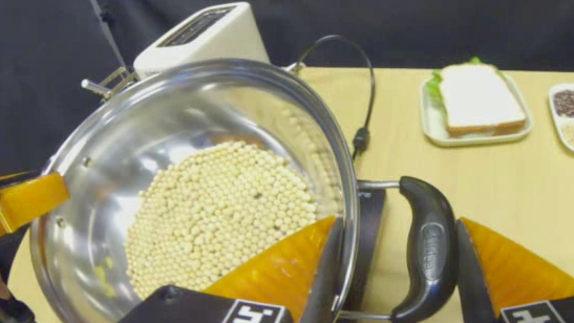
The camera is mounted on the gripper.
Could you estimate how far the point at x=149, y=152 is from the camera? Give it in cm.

29.5 centimetres.

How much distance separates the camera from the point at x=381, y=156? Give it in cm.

41.4 centimetres.

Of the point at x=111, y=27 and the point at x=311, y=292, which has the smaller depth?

The point at x=311, y=292.

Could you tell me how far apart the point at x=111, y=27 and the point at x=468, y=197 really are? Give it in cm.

96.3 centimetres.

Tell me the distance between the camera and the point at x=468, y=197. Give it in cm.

33.1 centimetres.

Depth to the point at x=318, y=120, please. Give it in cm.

19.2 centimetres.

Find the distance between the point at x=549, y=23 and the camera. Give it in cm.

43.5 centimetres.

